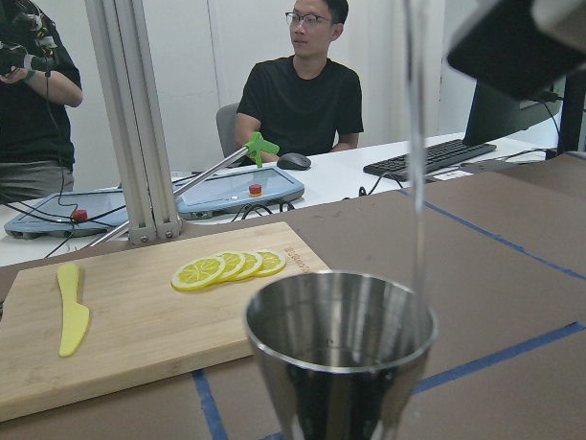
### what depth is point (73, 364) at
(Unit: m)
0.355 metres.

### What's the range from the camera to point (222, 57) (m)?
2.415 metres.

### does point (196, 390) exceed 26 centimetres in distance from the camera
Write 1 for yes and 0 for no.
1

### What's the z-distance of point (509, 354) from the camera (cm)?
36.3 centimetres.

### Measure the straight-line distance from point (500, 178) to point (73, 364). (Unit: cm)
72.1 centimetres.

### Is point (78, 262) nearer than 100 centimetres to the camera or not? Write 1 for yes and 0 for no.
1

